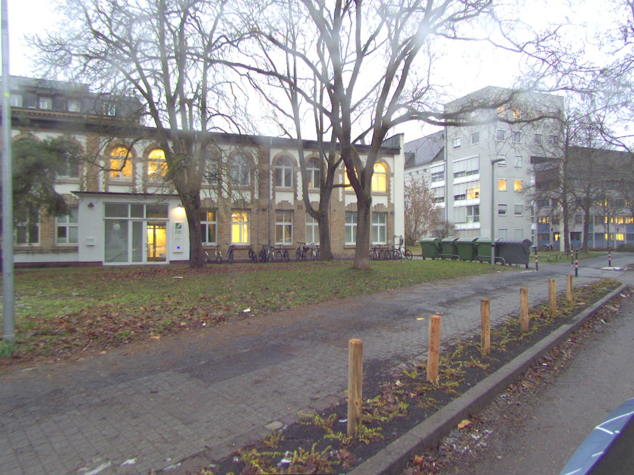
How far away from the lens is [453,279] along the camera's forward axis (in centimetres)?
1226

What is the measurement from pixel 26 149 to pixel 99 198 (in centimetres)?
537

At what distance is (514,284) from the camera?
1107 cm

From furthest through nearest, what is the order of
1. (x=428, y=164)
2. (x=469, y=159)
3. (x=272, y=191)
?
1. (x=428, y=164)
2. (x=469, y=159)
3. (x=272, y=191)

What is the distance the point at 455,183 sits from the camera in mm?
55906

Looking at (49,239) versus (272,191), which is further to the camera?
(272,191)

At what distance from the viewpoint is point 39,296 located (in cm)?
899

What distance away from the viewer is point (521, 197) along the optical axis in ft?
171

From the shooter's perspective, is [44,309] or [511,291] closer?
[44,309]

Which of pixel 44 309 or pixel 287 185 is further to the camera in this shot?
pixel 287 185

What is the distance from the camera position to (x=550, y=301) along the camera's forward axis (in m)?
8.40

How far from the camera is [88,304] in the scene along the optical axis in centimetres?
763

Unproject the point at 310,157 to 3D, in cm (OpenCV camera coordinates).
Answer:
(-47, -522, 2663)

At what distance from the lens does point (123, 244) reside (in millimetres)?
22175

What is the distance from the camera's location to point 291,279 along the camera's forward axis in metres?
11.6

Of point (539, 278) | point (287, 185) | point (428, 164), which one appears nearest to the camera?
point (539, 278)

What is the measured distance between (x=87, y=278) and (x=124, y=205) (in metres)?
10.4

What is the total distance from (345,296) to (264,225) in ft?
55.1

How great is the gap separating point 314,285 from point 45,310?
19.9 ft

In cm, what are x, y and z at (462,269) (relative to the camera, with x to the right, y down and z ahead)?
(561, 120, 1565)

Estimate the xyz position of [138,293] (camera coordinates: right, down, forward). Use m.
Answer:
(-4.24, 1.28, 9.11)

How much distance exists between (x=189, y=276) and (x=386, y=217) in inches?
719

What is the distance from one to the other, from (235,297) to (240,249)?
16.7 meters
